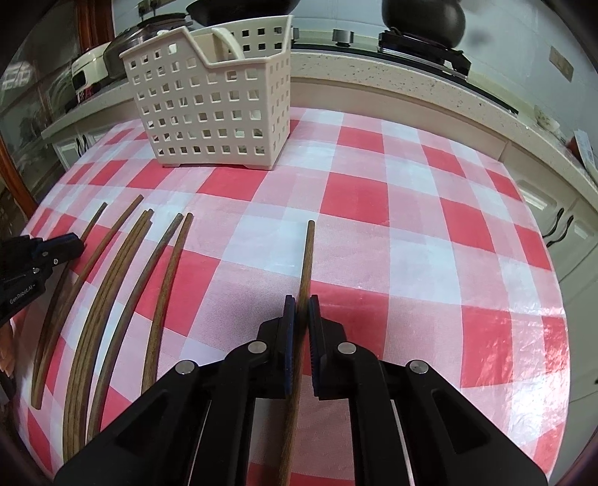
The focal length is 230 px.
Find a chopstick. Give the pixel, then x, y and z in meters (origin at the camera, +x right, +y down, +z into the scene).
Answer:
[306, 254], at (0.004, 0.005, 0.154)

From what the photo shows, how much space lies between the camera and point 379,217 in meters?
0.176

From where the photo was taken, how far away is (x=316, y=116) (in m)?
0.292

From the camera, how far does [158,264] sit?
0.482ft

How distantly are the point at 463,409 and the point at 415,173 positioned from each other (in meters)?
0.228

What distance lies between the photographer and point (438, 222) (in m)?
0.174

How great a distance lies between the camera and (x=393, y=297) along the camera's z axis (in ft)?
0.444

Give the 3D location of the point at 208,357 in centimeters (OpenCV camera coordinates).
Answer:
(-5.2, 6.2, 11.2)

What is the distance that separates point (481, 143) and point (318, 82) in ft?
0.910

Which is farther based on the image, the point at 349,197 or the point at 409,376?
the point at 349,197

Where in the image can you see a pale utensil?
(226, 41)

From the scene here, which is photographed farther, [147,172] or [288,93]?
[147,172]

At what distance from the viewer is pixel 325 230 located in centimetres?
16.6

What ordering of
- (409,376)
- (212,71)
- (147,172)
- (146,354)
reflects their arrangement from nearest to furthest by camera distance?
(409,376) < (146,354) < (212,71) < (147,172)

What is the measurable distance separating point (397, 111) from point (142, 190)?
0.351 meters

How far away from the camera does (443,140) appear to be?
276 mm

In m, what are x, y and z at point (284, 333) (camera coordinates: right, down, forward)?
(-0.006, 0.035, 0.088)

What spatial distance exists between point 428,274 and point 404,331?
4.8cm

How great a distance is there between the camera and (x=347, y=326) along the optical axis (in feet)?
0.410
